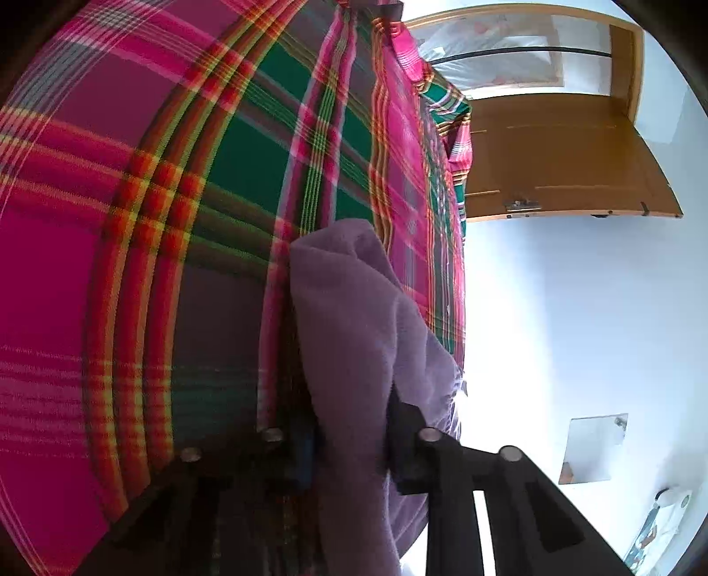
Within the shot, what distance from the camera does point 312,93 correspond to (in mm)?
130

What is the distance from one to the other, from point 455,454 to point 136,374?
0.099 m

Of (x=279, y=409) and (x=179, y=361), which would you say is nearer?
(x=179, y=361)

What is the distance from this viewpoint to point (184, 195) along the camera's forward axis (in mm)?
75

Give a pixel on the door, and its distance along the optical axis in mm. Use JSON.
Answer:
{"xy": [558, 163], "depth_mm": 948}

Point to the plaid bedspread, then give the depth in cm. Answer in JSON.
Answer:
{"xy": [186, 221], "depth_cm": 7.7}

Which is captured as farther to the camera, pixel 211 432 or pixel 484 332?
pixel 484 332

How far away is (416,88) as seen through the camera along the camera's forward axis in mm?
332

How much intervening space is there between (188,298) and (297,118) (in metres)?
0.114

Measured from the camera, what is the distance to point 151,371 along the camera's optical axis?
66mm

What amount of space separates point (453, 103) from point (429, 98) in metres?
0.048

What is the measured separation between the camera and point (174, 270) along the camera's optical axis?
74mm

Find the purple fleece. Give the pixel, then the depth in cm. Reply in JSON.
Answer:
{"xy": [354, 336], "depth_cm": 9.4}

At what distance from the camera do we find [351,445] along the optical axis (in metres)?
0.087

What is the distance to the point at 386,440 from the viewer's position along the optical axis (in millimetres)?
88

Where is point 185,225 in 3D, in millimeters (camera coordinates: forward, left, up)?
(77, 56, 29)

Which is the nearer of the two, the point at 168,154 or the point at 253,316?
the point at 168,154

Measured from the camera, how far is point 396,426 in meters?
0.089

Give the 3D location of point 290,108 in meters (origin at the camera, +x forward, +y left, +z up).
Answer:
(0.116, 0.033, 0.111)

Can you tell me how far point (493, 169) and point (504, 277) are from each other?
597 millimetres
